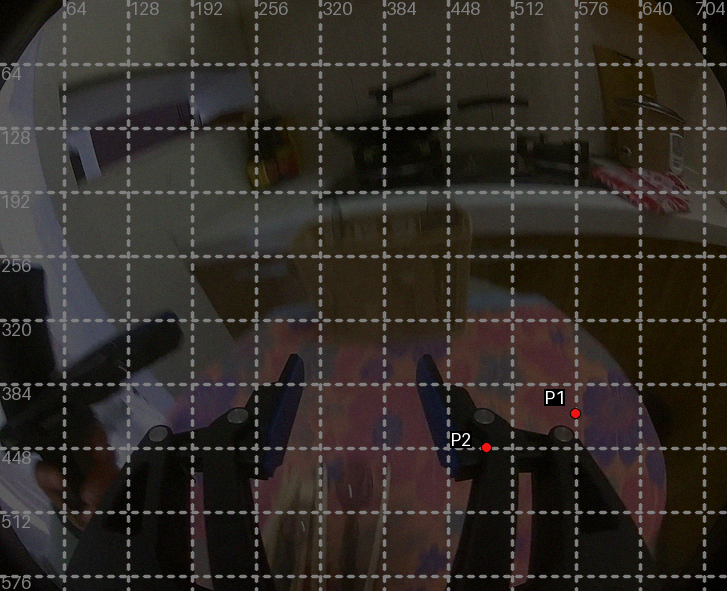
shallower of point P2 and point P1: Point P2
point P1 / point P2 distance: 244mm
